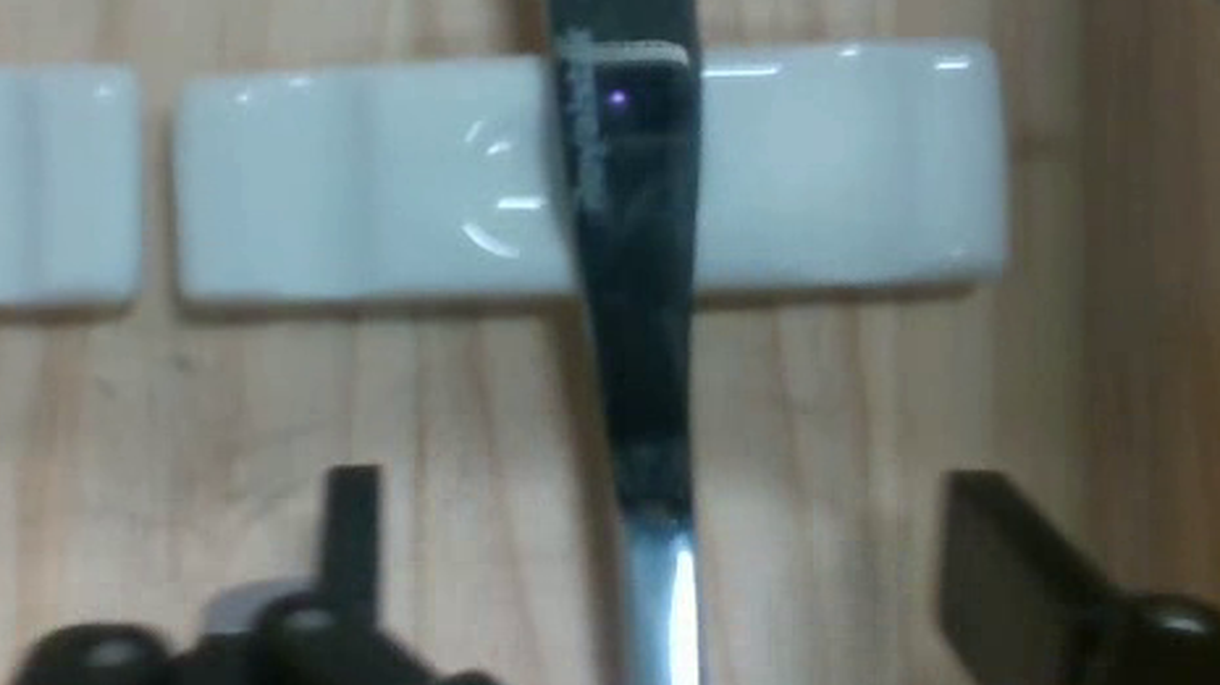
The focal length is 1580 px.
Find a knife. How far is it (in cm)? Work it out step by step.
Pixel: (620, 143)
Opposite edges: (562, 202), (699, 193)
Apparent size = √((699 − 562)² + (202 − 193)²) = 137 px
Actual size ≈ 1.8 cm
Distance = focal length × actual size / apparent size = 1580 × 1.8 / 137 = 20.8 cm
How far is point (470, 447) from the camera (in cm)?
22.5
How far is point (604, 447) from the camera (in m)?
0.225
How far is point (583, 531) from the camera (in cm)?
22.6
